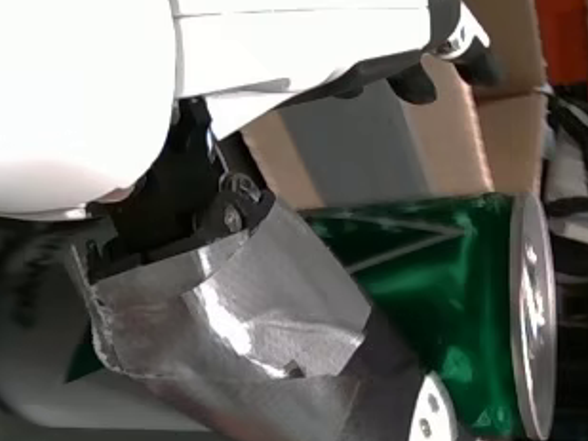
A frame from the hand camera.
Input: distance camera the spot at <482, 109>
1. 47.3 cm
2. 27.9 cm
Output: 1
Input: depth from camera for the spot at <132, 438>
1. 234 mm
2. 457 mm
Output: 1
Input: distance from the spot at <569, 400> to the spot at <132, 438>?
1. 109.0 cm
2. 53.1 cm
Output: 2
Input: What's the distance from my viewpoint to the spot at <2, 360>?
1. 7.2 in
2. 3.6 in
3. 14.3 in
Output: 1
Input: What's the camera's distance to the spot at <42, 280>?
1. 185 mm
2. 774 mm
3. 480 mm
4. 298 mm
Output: 1
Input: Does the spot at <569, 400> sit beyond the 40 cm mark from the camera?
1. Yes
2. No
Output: 1
